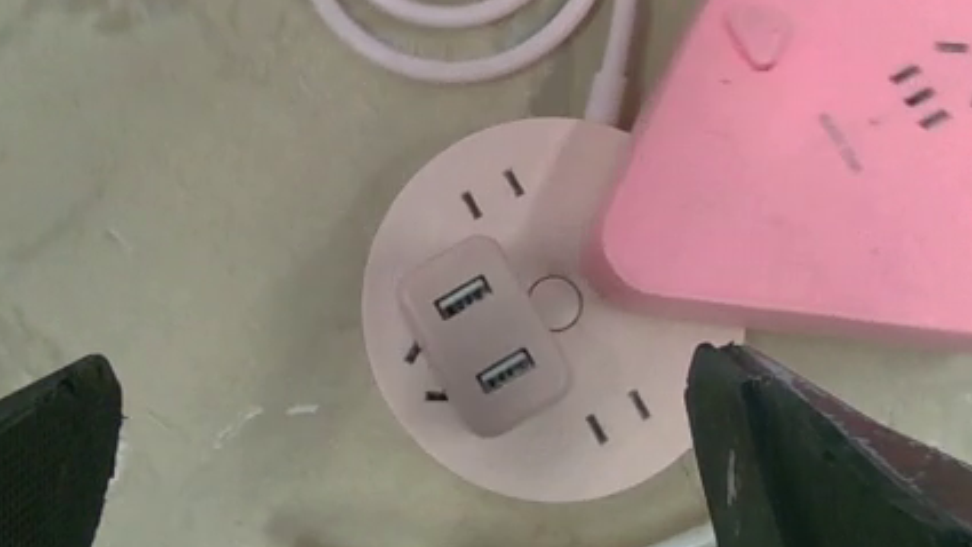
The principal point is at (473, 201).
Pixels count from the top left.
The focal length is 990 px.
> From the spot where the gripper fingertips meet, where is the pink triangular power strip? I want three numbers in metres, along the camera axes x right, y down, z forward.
0.100, -0.025, 0.081
